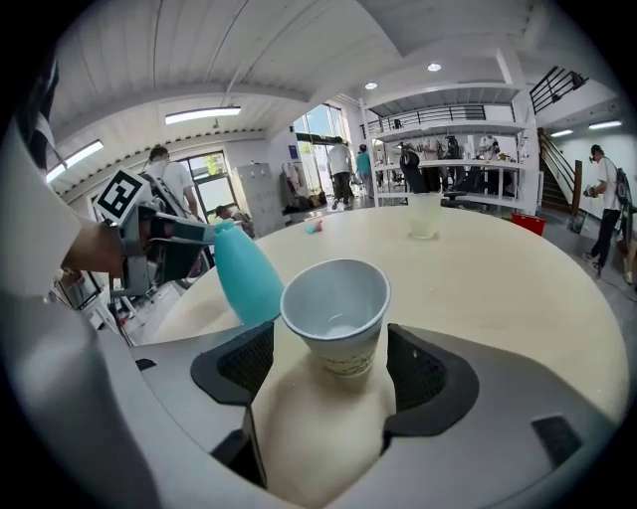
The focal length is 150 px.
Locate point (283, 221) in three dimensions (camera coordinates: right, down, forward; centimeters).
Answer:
(-119.6, -94.2, 420.9)

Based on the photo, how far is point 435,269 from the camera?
214mm

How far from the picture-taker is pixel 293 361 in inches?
5.27

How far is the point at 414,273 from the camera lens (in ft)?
0.720

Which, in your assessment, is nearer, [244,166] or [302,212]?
[244,166]

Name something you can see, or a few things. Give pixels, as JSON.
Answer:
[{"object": "cup", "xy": [336, 310]}]

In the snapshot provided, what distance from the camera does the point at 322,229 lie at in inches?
21.61

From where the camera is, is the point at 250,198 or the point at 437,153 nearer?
the point at 437,153

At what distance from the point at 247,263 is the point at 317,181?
5729 mm

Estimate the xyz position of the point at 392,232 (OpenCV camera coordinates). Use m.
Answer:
(0.188, -0.060, 0.393)

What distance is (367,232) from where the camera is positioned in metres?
0.430

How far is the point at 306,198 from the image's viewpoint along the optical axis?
460.2 cm

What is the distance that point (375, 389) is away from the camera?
3.77 inches

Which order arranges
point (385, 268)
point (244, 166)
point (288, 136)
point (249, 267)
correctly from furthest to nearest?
point (288, 136)
point (244, 166)
point (385, 268)
point (249, 267)

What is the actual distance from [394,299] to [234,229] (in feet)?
0.718

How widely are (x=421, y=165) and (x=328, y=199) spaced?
4.430 metres

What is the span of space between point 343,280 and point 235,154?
15.226ft

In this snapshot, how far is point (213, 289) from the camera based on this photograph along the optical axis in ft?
1.003
